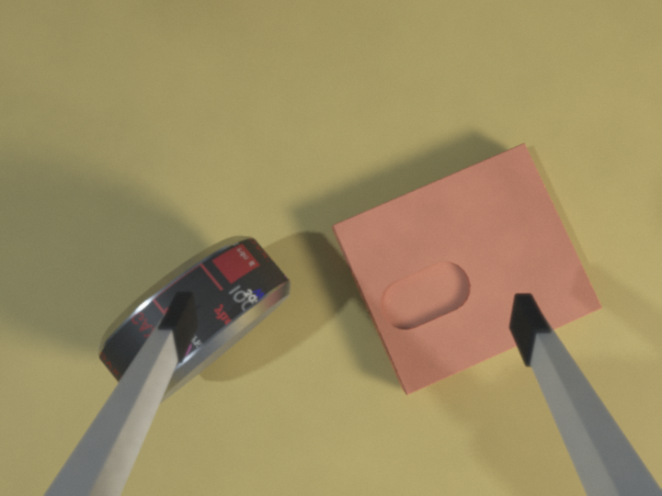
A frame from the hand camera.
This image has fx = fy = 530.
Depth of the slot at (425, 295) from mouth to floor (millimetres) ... 4
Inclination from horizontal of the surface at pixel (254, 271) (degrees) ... 56
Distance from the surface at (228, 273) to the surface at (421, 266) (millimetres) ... 105
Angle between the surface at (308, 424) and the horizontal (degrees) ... 0
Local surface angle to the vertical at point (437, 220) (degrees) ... 90
